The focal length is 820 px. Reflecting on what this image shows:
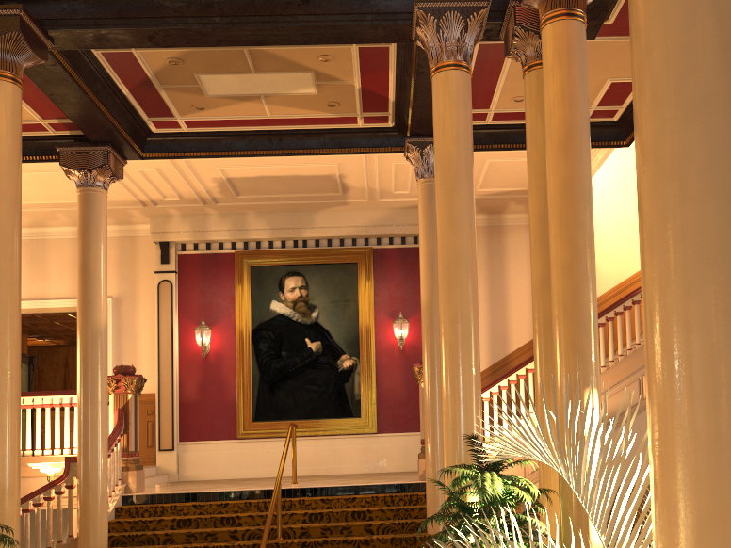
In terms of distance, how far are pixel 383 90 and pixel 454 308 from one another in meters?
3.86

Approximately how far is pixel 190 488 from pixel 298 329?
4.10 metres

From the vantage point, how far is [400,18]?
25.7 ft

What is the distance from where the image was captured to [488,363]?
15.2 meters

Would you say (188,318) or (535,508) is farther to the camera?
(188,318)

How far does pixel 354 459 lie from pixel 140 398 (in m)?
4.12

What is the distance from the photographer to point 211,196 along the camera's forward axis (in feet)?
46.6

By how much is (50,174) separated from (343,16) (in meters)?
6.93

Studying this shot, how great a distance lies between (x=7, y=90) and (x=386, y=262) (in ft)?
28.6

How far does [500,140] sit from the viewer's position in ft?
36.4

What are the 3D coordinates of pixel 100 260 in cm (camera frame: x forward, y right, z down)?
(1053, -327, -14)

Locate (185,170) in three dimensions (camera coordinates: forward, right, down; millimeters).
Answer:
(12957, -2728, -1520)

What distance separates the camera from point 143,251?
1581 cm

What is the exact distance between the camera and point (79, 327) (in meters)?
10.3

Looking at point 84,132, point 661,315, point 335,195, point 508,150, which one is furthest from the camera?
point 335,195

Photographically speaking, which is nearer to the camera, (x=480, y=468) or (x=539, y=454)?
(x=539, y=454)

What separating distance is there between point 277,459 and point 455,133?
29.5 ft

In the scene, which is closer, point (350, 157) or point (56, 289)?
point (350, 157)

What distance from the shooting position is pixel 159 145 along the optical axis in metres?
11.2

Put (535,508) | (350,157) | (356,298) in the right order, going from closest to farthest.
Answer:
1. (535,508)
2. (350,157)
3. (356,298)

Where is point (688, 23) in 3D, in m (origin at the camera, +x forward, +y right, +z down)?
(1.48, 0.56, -0.44)

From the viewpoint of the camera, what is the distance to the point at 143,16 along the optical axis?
785cm

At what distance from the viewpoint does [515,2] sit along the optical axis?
7387 millimetres
